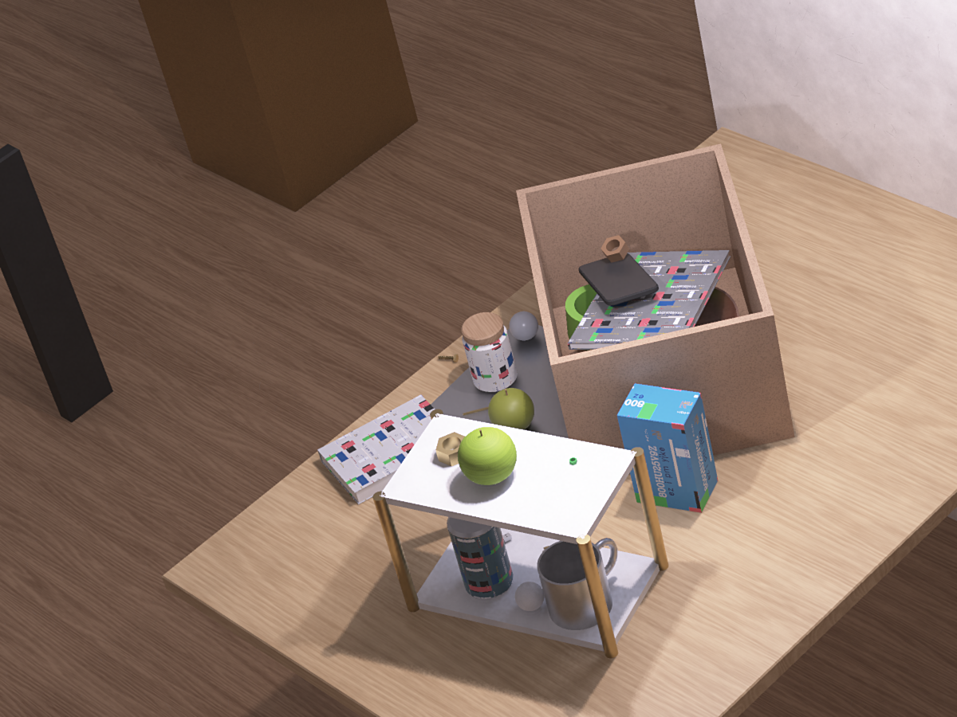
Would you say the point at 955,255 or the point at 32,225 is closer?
the point at 955,255

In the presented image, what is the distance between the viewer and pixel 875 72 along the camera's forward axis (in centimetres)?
383.2

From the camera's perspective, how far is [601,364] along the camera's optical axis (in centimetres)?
348.8

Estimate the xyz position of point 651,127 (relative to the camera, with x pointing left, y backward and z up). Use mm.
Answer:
(-351, -5372, 469)

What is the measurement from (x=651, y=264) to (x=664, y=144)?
5.349 feet

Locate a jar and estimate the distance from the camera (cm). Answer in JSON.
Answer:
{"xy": [488, 352], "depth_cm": 374.9}

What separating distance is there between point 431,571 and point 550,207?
58.7cm

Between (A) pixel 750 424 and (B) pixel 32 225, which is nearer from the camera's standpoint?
(A) pixel 750 424

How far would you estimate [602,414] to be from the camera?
3543 mm

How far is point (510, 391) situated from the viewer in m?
3.71

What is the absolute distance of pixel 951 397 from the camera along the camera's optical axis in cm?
360.4

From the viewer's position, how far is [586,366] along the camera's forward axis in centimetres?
348.8

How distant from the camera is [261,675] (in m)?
4.41

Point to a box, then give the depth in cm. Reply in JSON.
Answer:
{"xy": [671, 444], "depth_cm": 346.5}

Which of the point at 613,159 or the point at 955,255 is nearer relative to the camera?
the point at 955,255

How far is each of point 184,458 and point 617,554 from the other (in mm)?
1617

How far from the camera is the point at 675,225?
3843mm

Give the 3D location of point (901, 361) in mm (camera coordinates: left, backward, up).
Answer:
(-589, -3680, -4)

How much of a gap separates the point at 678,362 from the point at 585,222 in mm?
397
